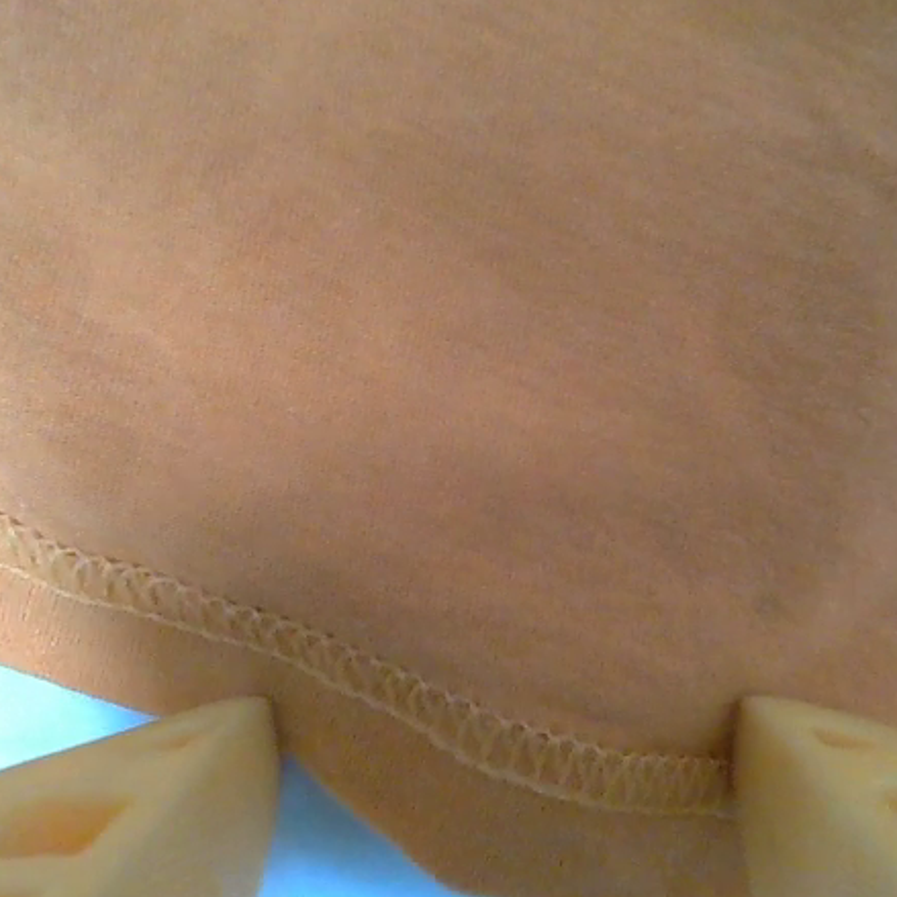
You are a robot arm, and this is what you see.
three-part end effector move to the stitched hem: right 0.6 centimetres / down 0.2 centimetres / back 0.3 centimetres
